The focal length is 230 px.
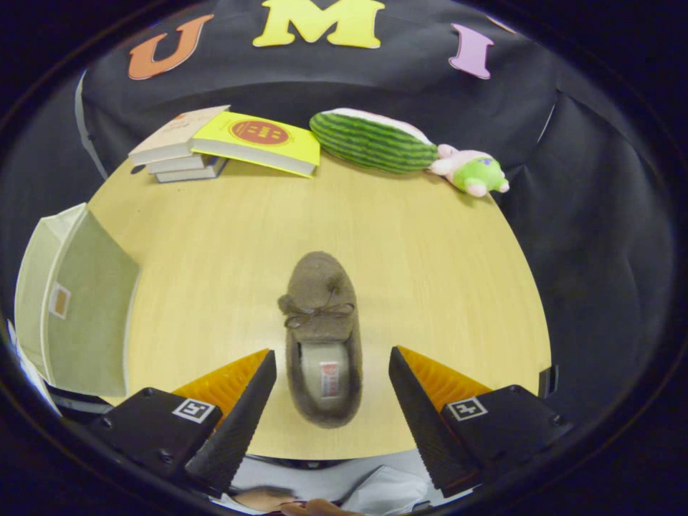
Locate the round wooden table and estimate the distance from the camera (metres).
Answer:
[438,272], 0.369 metres

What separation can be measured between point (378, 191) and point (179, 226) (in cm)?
39.8

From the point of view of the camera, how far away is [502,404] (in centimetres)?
6.1

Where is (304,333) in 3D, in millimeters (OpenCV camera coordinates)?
(-36, 80, 204)

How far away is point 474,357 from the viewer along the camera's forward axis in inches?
11.49

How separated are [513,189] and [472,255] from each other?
75.1 cm

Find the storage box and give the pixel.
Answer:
(80,301)

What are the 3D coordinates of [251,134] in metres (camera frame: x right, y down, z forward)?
(-0.190, -0.303, 0.404)

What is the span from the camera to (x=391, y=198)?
455 mm

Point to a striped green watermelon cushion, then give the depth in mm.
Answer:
[371, 140], 420 mm

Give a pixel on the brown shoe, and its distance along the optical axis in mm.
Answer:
(322,337), 205 mm

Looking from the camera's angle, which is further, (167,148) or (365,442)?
(167,148)

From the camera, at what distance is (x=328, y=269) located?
0.27m

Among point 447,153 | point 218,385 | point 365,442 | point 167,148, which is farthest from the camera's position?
point 447,153

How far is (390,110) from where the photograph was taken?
1.945 feet

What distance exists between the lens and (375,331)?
0.30m

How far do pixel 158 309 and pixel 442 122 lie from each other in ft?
3.08

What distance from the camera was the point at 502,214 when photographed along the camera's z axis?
49.5cm

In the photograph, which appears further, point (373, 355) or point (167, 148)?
point (167, 148)

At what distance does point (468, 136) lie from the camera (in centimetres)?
65.2

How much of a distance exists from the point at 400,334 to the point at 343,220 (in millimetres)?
234
